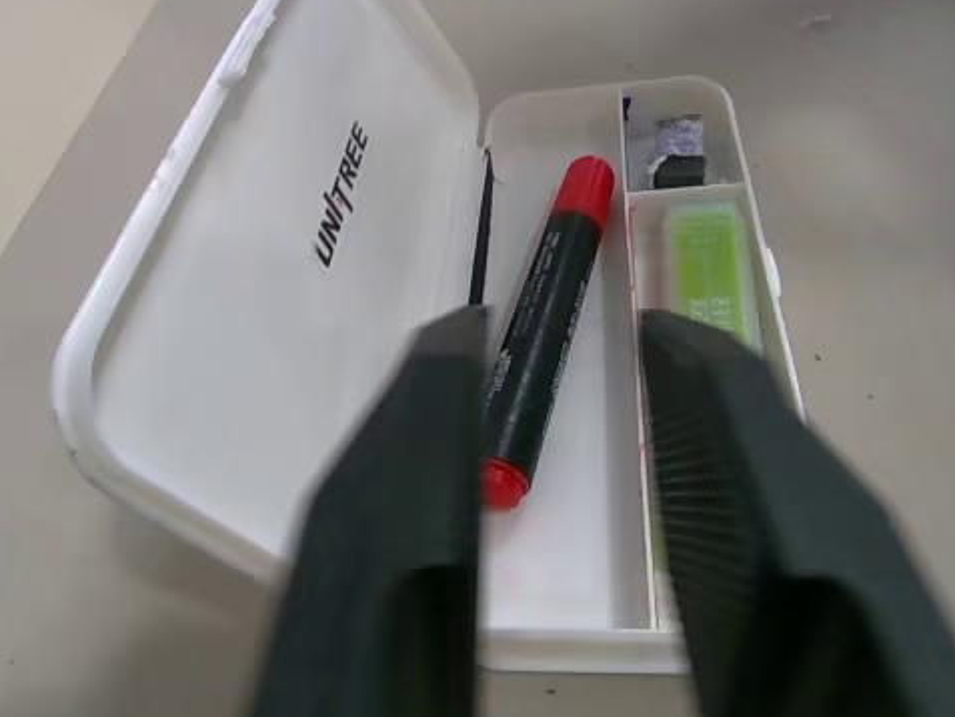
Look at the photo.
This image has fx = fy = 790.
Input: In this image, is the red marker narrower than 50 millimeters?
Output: Yes
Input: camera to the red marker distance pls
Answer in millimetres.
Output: I'd say 224 millimeters.
